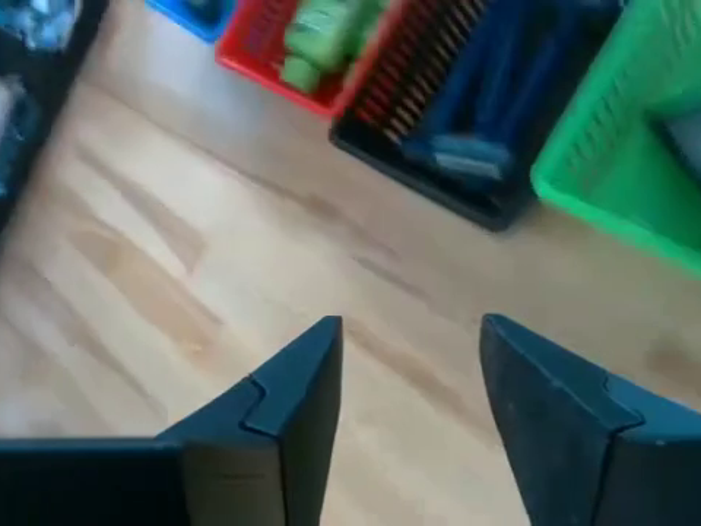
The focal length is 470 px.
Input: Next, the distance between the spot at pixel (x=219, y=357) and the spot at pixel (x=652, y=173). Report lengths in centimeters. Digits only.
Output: 28.1
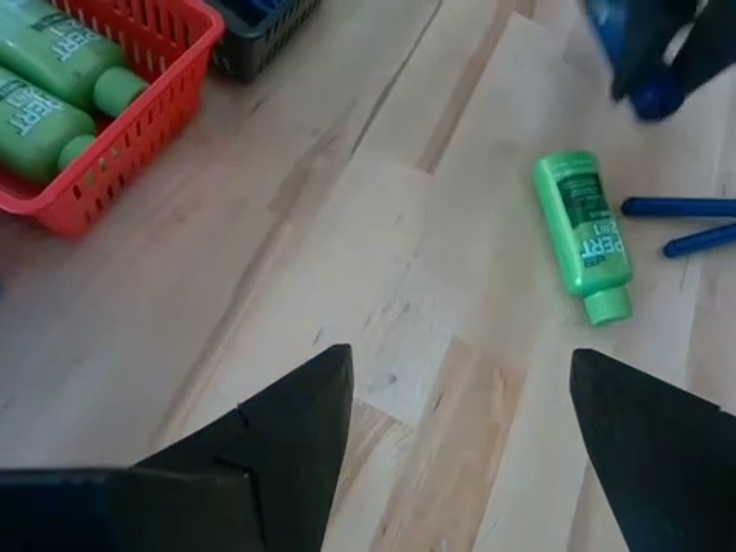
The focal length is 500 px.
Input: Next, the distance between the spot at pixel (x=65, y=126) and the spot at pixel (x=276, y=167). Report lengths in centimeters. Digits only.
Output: 9.5
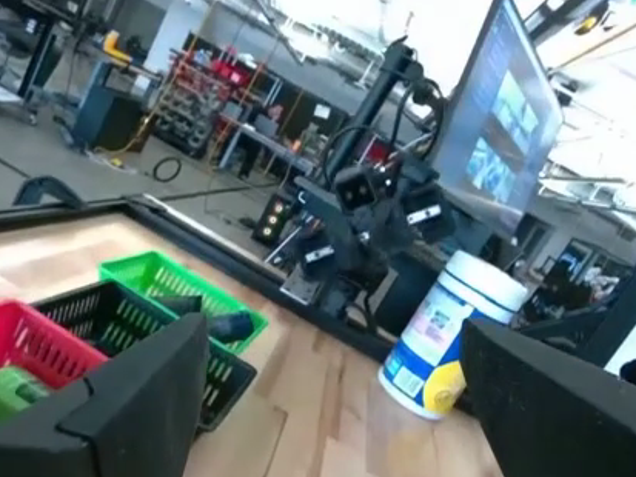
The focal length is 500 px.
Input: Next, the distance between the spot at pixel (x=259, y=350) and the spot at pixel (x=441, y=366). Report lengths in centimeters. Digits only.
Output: 22.1
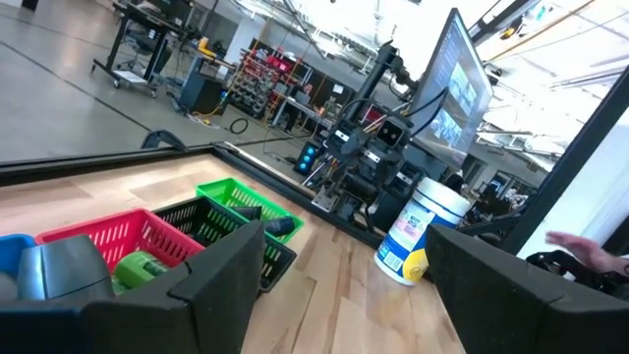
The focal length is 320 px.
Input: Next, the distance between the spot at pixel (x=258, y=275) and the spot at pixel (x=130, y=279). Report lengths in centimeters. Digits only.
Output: 23.0
